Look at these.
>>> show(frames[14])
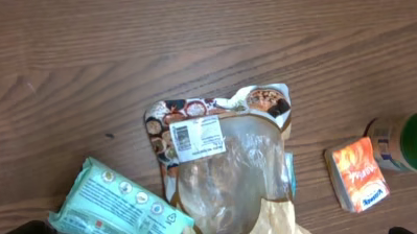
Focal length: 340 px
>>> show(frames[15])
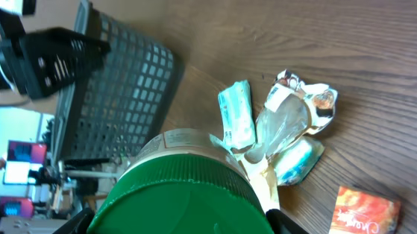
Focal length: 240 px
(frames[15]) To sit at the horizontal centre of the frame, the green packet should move left.
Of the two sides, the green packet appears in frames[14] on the left.
